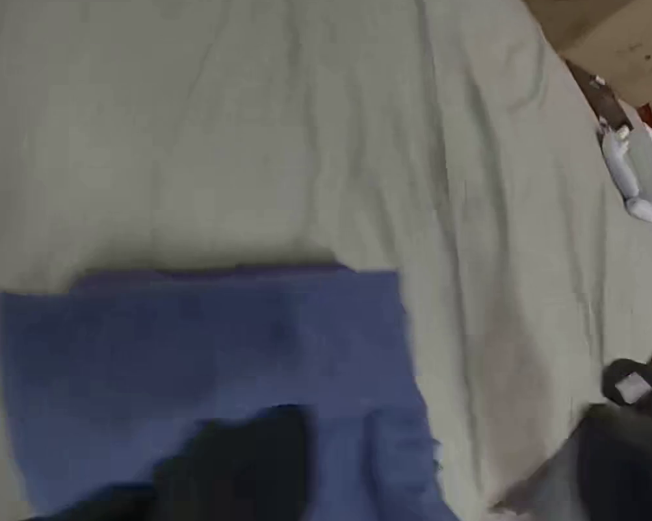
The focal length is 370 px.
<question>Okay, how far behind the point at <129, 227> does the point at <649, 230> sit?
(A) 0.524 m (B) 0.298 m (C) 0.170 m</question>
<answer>(B)</answer>
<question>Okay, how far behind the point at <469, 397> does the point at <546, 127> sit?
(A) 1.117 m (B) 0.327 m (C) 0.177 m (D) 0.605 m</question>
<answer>(C)</answer>
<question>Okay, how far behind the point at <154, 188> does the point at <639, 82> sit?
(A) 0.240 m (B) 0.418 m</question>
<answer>(B)</answer>
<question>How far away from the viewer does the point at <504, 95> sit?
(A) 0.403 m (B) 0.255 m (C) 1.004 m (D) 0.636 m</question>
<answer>(A)</answer>
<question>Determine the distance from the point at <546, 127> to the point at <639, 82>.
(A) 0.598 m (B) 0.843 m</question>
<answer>(A)</answer>
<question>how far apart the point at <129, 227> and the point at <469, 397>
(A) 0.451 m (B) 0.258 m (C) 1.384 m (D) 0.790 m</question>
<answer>(B)</answer>
